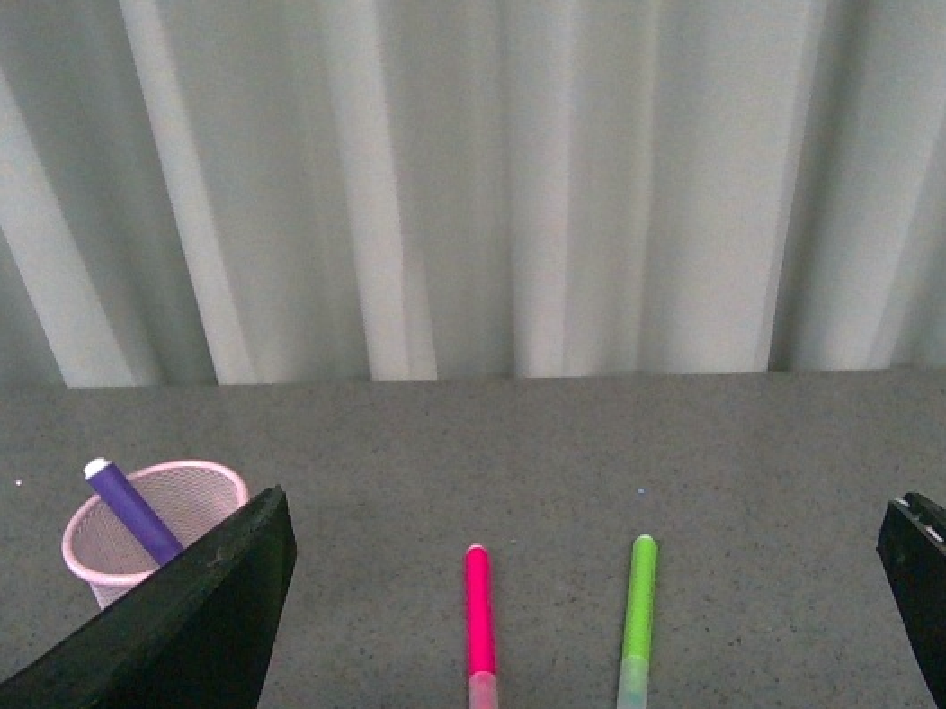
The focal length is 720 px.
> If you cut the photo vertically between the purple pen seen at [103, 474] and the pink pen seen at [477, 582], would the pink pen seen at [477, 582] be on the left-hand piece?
no
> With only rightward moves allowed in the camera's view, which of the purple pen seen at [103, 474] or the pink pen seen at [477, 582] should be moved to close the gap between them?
the purple pen
